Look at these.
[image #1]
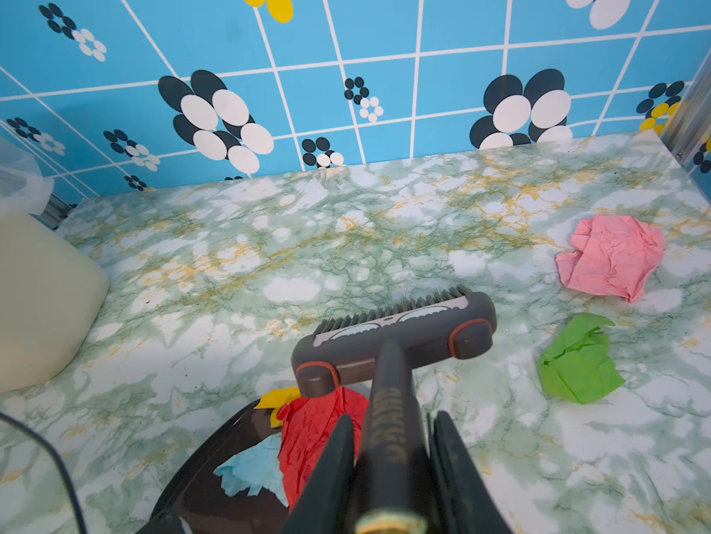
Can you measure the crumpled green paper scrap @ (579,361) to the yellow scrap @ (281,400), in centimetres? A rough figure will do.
30 cm or so.
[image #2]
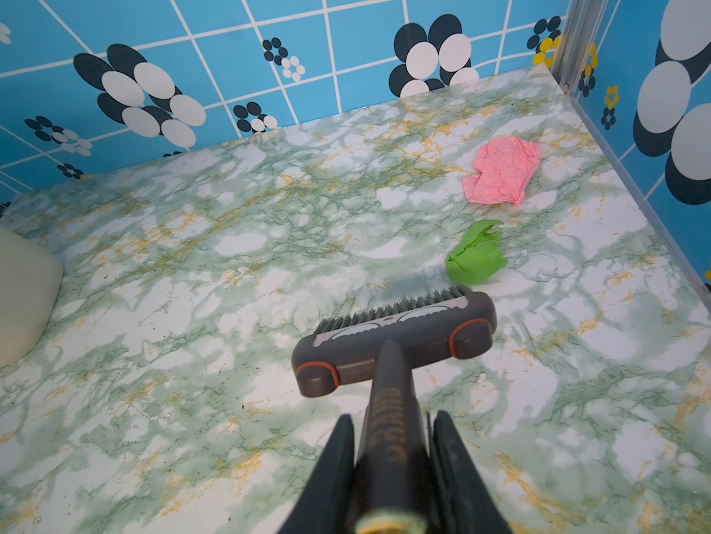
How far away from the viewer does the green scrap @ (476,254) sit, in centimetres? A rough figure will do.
The depth is 35 cm.
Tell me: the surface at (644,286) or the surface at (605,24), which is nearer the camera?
Closer: the surface at (644,286)
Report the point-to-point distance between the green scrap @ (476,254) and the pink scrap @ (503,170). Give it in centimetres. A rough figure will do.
Around 13 cm.
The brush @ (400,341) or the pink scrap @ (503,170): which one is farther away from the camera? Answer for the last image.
The pink scrap.
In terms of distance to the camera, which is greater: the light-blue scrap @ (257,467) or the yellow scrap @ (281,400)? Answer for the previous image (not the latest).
I'd go with the yellow scrap.
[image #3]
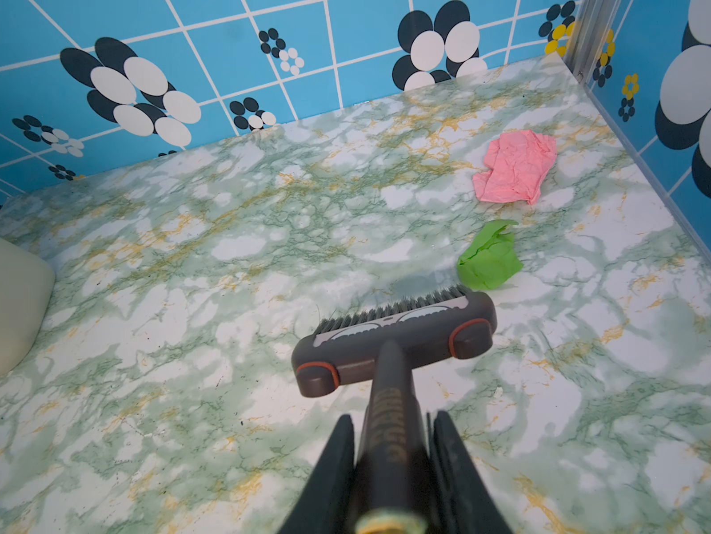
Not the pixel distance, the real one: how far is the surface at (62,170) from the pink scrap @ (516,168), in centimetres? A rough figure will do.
It's about 82 cm.
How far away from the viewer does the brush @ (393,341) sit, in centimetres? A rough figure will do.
That's 15 cm.
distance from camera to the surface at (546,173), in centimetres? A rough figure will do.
Maybe 34 cm.
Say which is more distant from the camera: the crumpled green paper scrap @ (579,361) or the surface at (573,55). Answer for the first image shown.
I think the surface at (573,55).
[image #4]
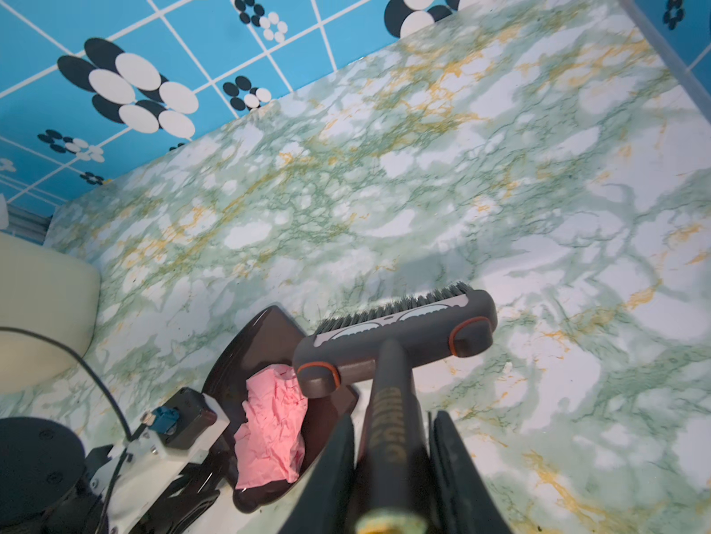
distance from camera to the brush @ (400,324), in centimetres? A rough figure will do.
The depth is 16 cm.
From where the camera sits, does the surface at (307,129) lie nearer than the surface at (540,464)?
No
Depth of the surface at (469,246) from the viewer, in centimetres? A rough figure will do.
About 31 cm.
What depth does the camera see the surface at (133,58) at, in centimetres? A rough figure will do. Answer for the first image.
Approximately 47 cm.
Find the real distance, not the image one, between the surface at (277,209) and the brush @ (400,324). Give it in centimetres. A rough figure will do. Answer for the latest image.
The distance is about 34 cm.
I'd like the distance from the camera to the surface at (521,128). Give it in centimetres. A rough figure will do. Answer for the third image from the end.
Depth: 44 cm.
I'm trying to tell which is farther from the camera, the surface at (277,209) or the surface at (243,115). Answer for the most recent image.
The surface at (243,115) is more distant.
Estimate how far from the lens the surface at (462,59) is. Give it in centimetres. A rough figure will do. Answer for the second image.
Its depth is about 49 cm.
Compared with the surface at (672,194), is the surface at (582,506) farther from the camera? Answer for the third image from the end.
No
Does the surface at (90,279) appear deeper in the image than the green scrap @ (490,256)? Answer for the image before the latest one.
Yes
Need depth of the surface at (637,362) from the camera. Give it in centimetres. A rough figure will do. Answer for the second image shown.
Roughly 27 cm.
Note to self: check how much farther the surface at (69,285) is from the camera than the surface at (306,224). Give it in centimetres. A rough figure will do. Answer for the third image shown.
It's 8 cm deeper.
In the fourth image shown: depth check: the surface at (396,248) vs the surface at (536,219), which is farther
It's the surface at (396,248).
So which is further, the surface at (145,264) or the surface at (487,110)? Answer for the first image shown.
Probably the surface at (145,264).
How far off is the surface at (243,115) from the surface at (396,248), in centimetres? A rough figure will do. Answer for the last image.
They're about 41 cm apart.
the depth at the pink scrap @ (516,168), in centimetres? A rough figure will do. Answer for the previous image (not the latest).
Somewhere near 36 cm.
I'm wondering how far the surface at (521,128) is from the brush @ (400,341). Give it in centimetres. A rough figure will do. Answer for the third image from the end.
Approximately 44 cm.
